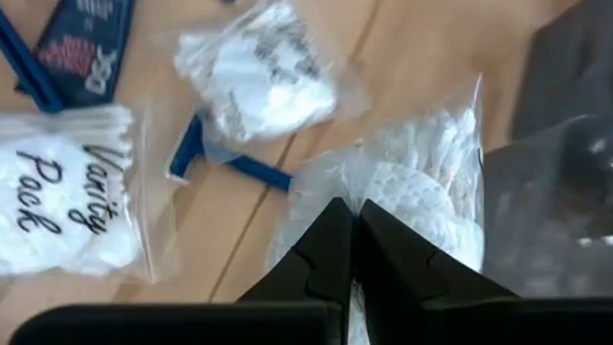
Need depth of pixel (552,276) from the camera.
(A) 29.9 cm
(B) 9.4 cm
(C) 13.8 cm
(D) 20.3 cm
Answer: A
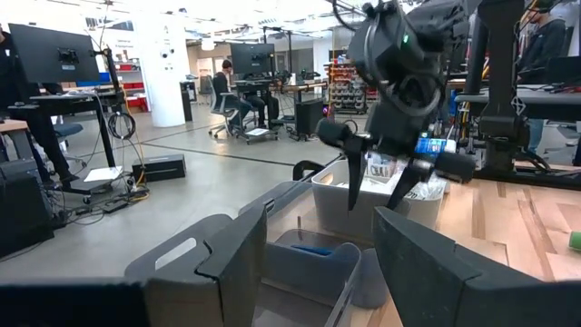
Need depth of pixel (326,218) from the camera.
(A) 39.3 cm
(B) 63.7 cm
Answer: A
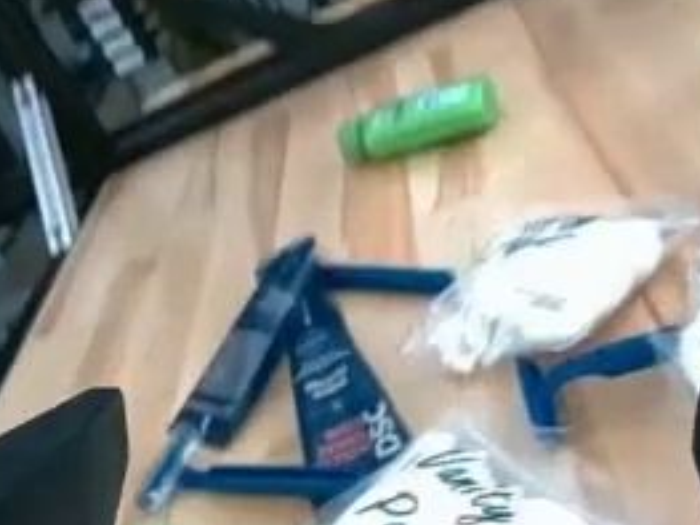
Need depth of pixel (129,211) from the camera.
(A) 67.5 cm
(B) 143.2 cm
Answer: A
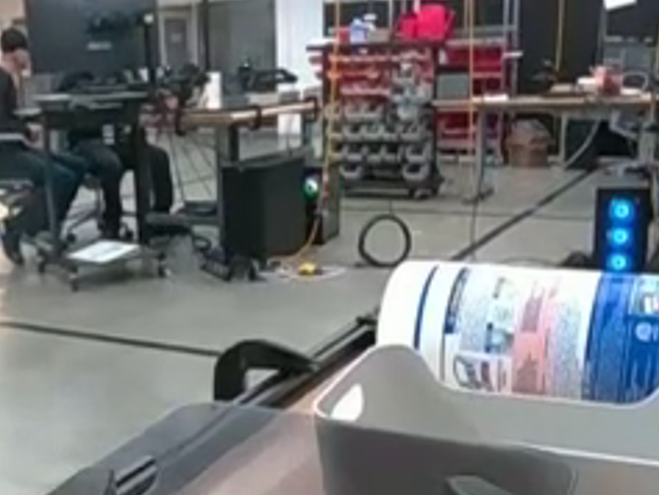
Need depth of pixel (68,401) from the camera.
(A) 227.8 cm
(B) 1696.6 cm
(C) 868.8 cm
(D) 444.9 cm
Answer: A
